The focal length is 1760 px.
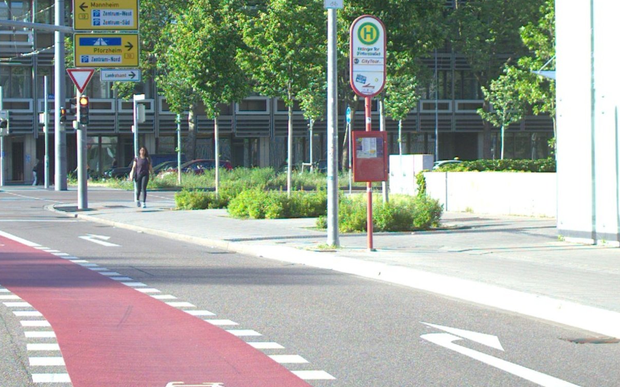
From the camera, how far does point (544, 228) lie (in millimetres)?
32104

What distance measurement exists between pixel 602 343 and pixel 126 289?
673 centimetres

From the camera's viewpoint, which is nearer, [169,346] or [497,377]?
[497,377]

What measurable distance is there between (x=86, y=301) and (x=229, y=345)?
4347mm

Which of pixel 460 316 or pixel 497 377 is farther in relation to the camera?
pixel 460 316

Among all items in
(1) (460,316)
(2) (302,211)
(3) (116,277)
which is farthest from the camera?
(2) (302,211)

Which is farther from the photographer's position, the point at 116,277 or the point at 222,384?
the point at 116,277

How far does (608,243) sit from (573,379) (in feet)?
49.2

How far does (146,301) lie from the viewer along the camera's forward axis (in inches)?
720

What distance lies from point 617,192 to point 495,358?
14.0 meters

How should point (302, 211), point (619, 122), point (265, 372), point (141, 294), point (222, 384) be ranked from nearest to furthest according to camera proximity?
point (222, 384)
point (265, 372)
point (141, 294)
point (619, 122)
point (302, 211)

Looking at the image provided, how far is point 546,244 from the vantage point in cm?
2765

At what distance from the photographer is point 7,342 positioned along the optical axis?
1409 cm

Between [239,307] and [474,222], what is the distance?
17.5 m

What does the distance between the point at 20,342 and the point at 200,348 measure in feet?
4.87

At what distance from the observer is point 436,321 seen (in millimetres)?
16491

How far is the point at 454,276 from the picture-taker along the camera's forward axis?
20.4 m

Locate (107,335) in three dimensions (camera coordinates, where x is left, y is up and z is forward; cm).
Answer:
(170, -118, 1472)

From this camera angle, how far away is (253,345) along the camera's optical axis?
1410cm

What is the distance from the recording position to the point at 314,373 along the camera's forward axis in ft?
40.8

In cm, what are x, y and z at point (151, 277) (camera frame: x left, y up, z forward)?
(198, -104, 2189)

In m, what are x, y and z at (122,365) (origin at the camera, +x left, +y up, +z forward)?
(1.35, -1.23, 12.63)

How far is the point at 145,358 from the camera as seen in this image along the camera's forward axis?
515 inches
